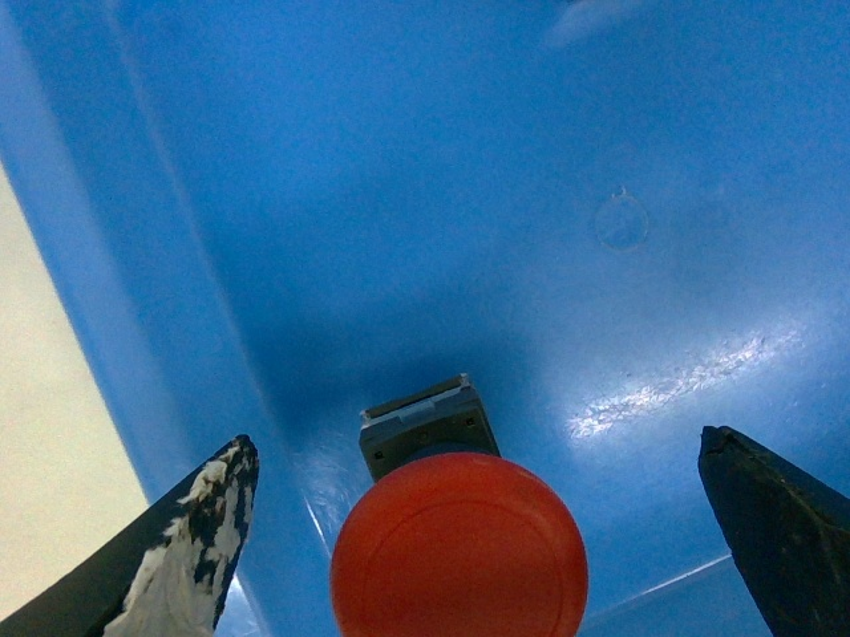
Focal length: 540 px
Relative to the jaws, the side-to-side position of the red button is 0.6 cm to the left.
